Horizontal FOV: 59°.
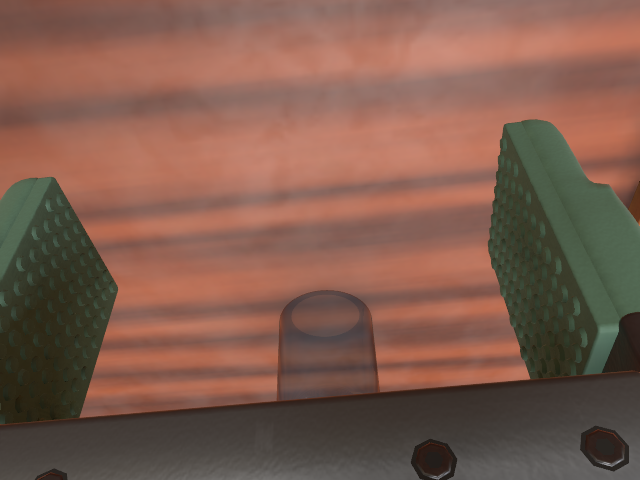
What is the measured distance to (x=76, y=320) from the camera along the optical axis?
12.4 cm

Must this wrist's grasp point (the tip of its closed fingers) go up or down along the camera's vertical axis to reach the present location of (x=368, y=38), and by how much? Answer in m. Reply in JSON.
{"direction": "up", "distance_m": 0.087}

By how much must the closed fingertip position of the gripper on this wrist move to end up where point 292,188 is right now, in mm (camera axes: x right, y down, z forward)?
(-8, -24, 190)

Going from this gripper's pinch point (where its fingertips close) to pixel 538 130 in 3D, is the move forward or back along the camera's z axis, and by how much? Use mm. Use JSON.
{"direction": "back", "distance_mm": 21}

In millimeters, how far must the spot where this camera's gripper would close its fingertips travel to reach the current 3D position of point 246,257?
233

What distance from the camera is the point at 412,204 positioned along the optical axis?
0.33m

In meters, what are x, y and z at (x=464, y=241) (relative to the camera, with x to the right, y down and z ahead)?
(0.091, 0.001, 0.355)

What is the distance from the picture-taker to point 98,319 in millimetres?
133

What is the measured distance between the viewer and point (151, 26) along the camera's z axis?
0.833ft

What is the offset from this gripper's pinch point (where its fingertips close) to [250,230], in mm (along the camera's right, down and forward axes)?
(-35, 0, 213)

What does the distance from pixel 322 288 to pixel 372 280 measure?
3.4cm

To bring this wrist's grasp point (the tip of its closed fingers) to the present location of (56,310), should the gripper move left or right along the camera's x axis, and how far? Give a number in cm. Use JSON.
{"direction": "left", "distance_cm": 4.6}

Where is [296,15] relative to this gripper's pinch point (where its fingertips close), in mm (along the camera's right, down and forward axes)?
(-3, -95, 121)

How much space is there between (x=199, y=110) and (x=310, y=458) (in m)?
0.25

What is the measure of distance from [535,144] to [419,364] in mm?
367

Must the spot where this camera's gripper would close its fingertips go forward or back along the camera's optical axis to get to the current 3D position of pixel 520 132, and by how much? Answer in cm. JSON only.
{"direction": "back", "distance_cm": 2.0}

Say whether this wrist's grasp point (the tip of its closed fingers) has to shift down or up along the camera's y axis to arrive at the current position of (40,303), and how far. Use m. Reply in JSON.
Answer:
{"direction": "down", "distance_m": 0.018}

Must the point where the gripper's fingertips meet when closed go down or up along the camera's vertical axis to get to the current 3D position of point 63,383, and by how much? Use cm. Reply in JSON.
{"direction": "down", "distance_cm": 3.5}

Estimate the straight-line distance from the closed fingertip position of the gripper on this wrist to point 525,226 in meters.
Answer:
0.05

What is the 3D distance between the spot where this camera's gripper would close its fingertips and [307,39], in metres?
0.15
